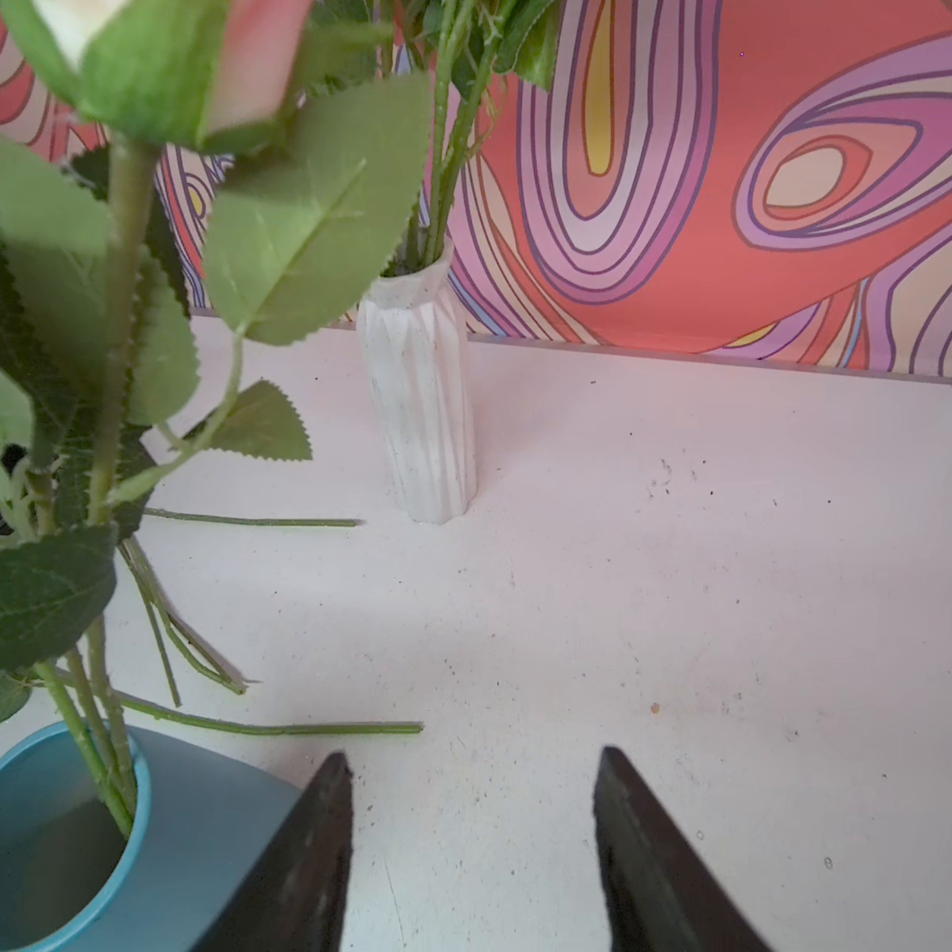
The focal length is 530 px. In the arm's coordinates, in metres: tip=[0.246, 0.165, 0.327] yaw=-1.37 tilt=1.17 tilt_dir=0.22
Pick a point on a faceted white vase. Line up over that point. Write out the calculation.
Faceted white vase: pixel (412, 335)
Where the gripper would land: (493, 913)
Gap right in the image ≈ -0.047 m
Gap up in the image ≈ 0.284 m
Image right, in the arm's axes = (cos(yaw), sin(yaw)) = (cos(-1.37), sin(-1.37)) = (0.199, -0.980)
Image up, in the arm's axes = (-sin(yaw), cos(yaw)) = (0.980, 0.199)
Move = gap right · image right + gap up · image up = -0.047 · (0.199, -0.980) + 0.284 · (0.980, 0.199) = (0.269, 0.103) m
New position = tip + move = (0.246, 0.165) + (0.269, 0.103) = (0.515, 0.268) m
Length of the move = √(0.269² + 0.103²) = 0.288 m
Lined up to begin with (within 0.02 m)? 0.288 ≥ 0.02, so no
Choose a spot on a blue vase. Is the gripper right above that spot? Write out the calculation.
Blue vase: pixel (0, 907)
Where the gripper would land: (493, 913)
Gap right in the image ≈ -0.178 m
Gap up in the image ≈ -0.010 m
Image right, in the arm's axes = (cos(yaw), sin(yaw)) = (cos(-1.37), sin(-1.37)) = (0.199, -0.980)
Image up, in the arm's axes = (-sin(yaw), cos(yaw)) = (0.980, 0.199)
Move = gap right · image right + gap up · image up = -0.178 · (0.199, -0.980) + (-0.010) · (0.980, 0.199) = (-0.045, 0.172) m
New position = tip + move = (0.246, 0.165) + (-0.045, 0.172) = (0.201, 0.337) m
Length of the move = √((-0.045)² + 0.172²) = 0.178 m
Lined up (within 0.02 m)? 0.178 ≥ 0.02, so no
